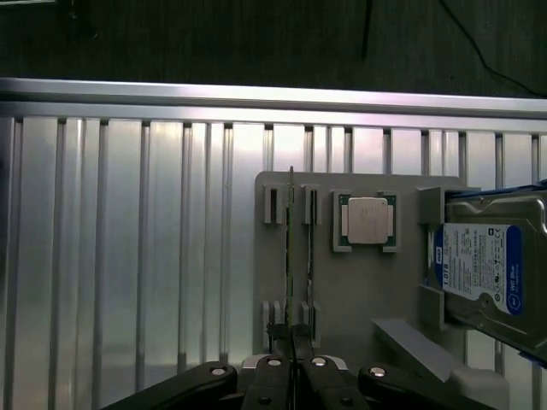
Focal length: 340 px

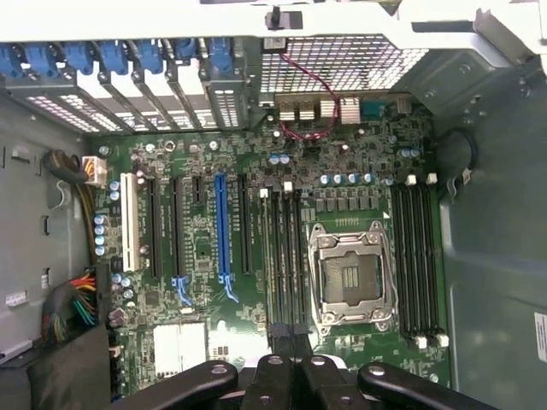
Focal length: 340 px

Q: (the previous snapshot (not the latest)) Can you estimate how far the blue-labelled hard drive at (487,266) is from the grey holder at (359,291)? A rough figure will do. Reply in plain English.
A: Straight line: 12 cm.
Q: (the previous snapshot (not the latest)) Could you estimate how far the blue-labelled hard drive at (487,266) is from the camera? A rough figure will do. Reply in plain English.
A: Its depth is about 24 cm.
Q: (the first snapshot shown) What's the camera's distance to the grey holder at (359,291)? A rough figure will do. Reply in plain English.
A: Maybe 32 cm.
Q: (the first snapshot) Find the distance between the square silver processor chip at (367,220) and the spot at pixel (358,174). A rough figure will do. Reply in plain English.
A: 5 cm or so.
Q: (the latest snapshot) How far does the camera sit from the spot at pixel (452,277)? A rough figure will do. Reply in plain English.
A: Estimated at 31 cm.
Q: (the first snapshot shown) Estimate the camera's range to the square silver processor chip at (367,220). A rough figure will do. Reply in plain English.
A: About 31 cm.
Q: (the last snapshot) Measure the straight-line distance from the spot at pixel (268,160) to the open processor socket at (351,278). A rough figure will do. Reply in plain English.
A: They're about 14 cm apart.
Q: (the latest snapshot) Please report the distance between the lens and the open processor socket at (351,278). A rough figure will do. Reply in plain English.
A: Approximately 31 cm.
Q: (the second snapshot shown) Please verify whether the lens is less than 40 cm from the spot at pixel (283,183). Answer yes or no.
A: Yes.
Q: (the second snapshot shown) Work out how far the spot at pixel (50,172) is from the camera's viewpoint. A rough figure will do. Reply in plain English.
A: I'd say 24 cm.
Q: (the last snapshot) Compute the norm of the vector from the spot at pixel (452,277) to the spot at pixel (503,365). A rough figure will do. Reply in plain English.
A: The distance is about 8 cm.
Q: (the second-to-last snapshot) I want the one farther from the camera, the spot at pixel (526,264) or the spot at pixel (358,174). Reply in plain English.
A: The spot at pixel (358,174), it's more distant.
